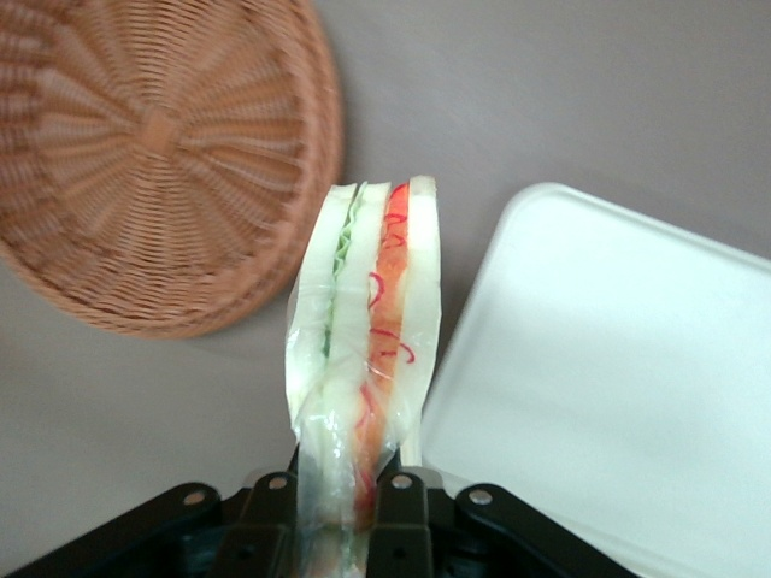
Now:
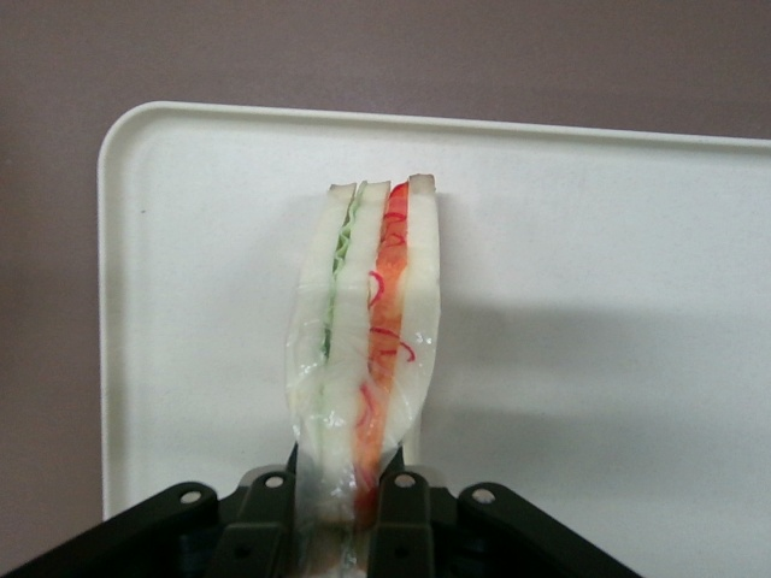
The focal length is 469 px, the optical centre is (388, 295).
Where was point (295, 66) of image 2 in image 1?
[655, 185]
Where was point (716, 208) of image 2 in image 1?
out of view
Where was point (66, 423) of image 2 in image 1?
hidden
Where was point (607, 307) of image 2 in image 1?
out of view
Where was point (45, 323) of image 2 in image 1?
hidden
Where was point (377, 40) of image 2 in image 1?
[717, 186]
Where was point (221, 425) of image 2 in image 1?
[510, 394]
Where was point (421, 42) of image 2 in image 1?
[745, 196]
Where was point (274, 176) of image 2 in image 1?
[613, 250]
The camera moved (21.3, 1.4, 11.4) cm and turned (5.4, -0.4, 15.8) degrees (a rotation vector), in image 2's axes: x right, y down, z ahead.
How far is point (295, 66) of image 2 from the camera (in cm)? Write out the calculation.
Same point in image 1: (655, 185)
Lens distortion: small
Corrected for the turn = (655, 185) rotated by (-5.4, 0.4, -15.8) degrees = (619, 163)
Disparity in x = 619 - 295 = 324 px
Pixels from centre = 619 - 388 = 231 px
Depth = (focal length × move right - pixels from centre × move ahead) / disparity = (469 × 21.3 - 231 × 11.4) / 324 = (9989.7 - 2633.4) / 324 = 7356.3 / 324 = 22.7 cm
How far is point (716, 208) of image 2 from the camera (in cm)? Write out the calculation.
Same point in image 1: out of view, so can't triangulate
Estimated depth ≈ 21.7 cm
